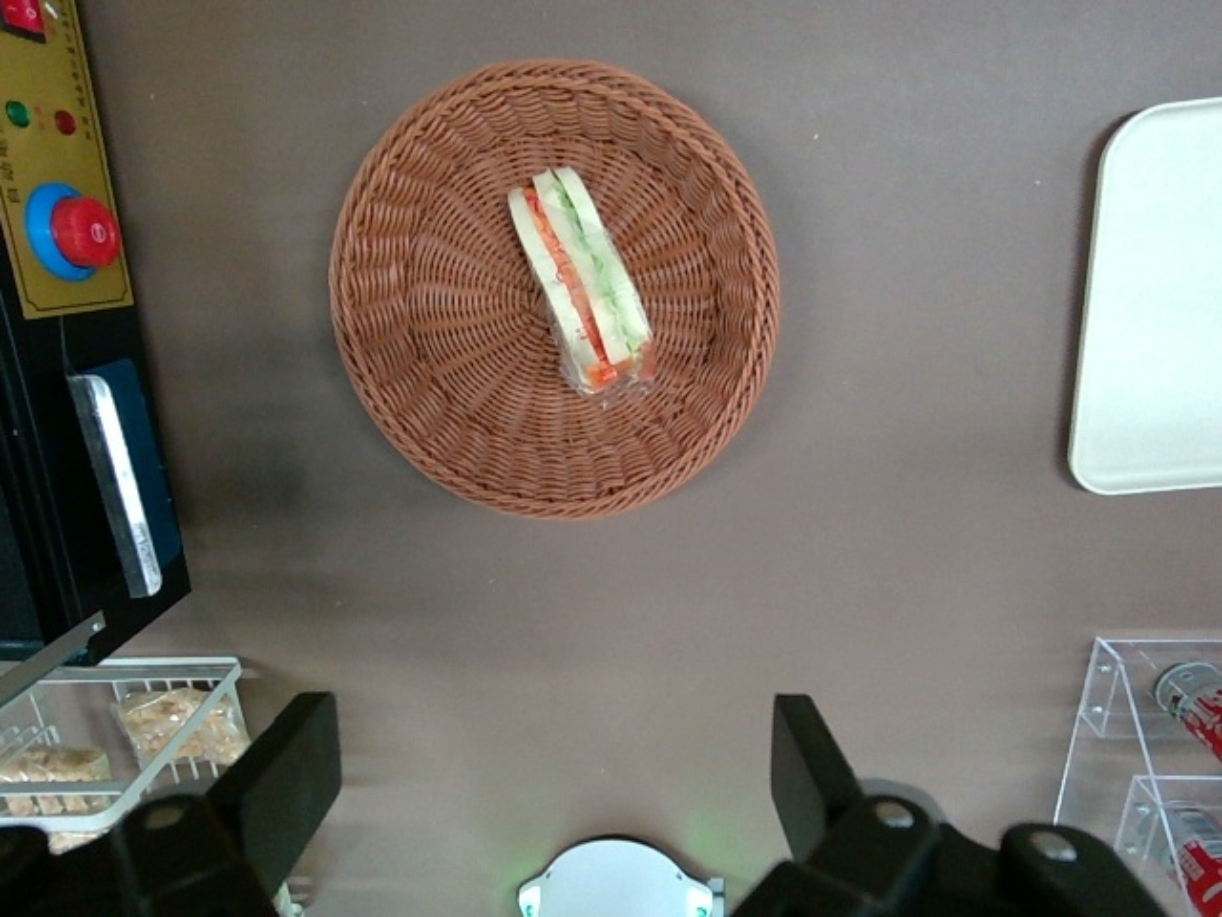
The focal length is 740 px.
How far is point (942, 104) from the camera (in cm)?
47.4
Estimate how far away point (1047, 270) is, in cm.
50.5
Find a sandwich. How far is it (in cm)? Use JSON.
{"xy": [585, 285], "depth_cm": 43.2}
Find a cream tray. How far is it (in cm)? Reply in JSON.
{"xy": [1154, 285], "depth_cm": 50.1}
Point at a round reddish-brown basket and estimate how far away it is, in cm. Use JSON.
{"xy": [421, 323], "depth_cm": 52.7}
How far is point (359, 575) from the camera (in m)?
0.617
